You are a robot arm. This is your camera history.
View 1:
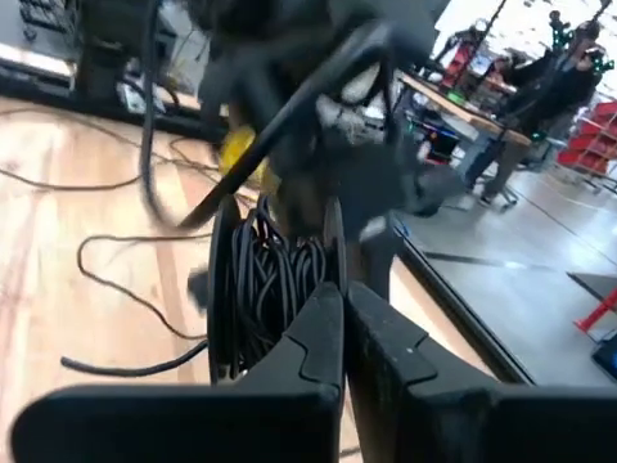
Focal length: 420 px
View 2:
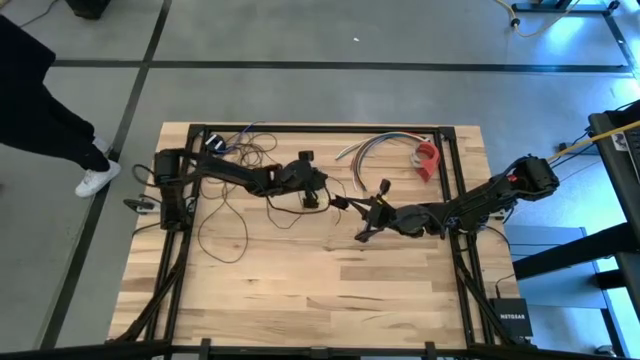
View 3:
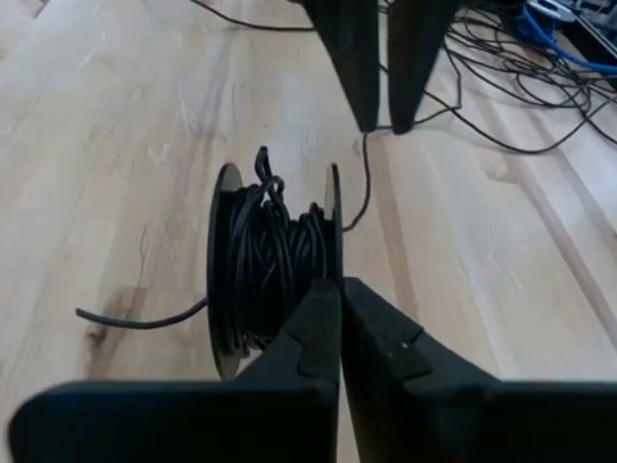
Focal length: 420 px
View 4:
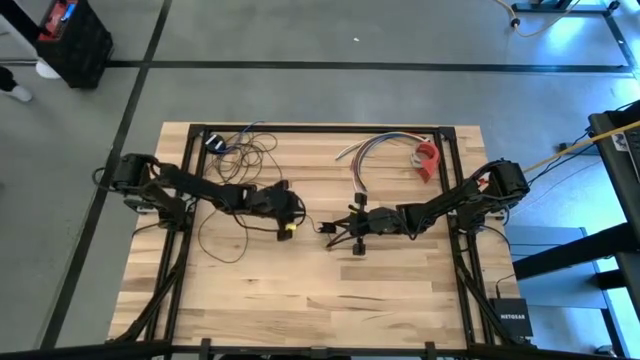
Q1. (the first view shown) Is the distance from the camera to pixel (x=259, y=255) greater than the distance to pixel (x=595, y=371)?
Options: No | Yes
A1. No

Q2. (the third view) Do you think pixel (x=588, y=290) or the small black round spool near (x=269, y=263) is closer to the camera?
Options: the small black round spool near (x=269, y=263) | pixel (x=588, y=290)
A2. the small black round spool near (x=269, y=263)

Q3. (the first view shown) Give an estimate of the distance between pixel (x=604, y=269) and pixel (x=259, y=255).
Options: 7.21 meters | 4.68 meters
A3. 4.68 meters

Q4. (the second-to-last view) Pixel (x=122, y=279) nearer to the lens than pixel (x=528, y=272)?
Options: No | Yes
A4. Yes

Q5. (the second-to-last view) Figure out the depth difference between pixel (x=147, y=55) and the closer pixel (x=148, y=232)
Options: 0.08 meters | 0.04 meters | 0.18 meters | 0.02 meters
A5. 0.08 meters

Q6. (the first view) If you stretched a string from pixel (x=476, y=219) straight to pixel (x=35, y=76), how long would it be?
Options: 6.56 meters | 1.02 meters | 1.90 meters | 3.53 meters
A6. 3.53 meters

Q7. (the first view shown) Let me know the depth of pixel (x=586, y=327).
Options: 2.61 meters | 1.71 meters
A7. 2.61 meters

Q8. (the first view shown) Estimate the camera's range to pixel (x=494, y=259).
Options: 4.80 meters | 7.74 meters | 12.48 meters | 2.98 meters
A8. 2.98 meters

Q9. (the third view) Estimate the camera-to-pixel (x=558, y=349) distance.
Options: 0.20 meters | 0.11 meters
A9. 0.20 meters

